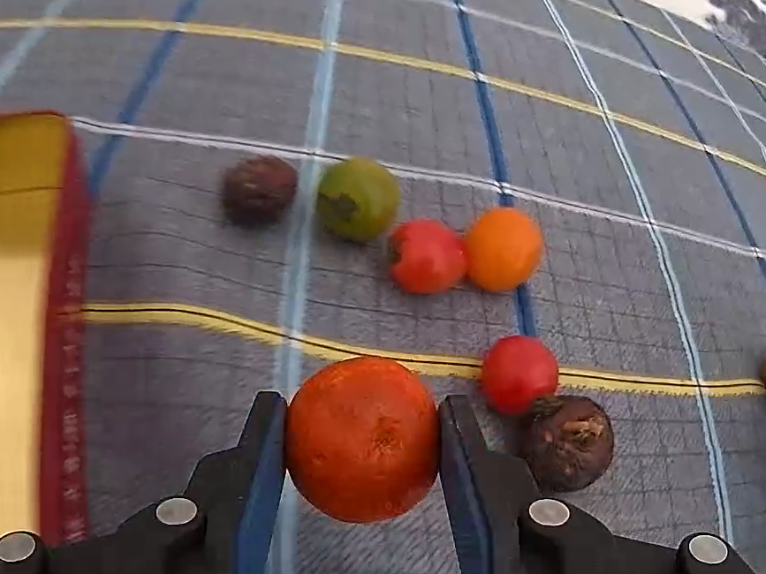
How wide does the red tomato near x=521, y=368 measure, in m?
0.030
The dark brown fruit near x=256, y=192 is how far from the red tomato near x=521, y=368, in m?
0.127
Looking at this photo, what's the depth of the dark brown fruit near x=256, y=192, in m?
0.222
